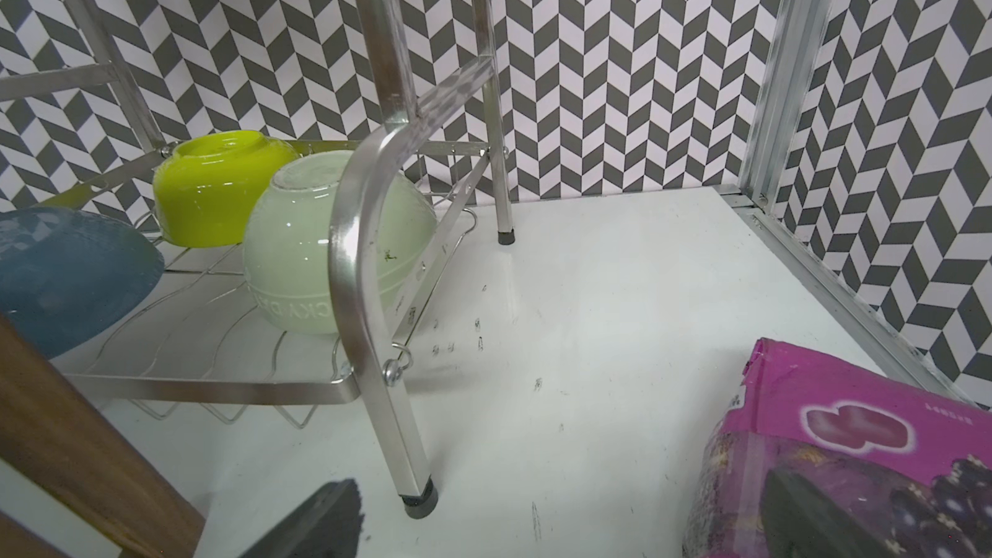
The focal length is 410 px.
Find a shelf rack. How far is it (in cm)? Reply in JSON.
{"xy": [370, 326], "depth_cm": 14.6}
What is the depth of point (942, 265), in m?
0.315
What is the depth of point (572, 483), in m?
0.213
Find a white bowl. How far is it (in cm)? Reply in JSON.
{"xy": [292, 212], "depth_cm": 20.8}
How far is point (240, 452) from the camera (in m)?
0.228
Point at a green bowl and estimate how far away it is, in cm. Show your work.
Pixel: (217, 171)
Edges: (172, 243), (250, 131)
Size in the image = √((250 - 172)² + (243 - 131)²) = 136 px
Actual size ≈ 9.9 cm
Depth = focal length × actual size / size in the image = 410 × 9.9 / 136 = 29.8 cm
